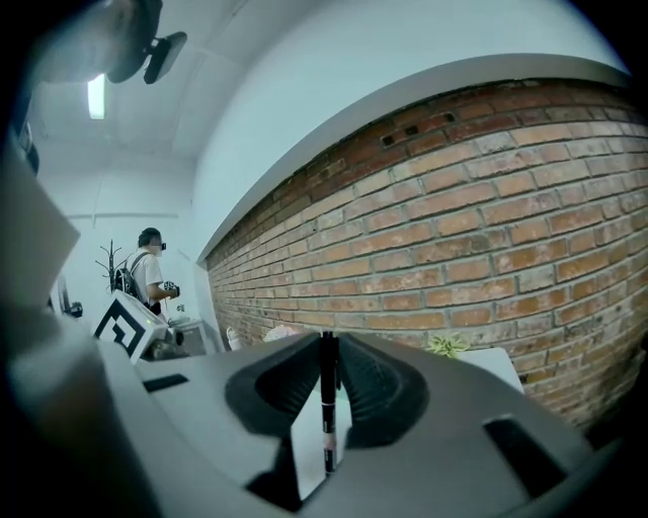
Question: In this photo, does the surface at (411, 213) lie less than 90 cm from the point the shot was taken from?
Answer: yep

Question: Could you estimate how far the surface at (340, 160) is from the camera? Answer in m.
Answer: 0.477 m

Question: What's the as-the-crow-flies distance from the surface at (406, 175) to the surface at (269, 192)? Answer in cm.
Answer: 57.9 cm

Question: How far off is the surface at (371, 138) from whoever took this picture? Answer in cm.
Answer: 40.5 cm

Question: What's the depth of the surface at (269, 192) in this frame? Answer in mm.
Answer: 659 mm

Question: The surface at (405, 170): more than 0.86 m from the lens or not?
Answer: nope

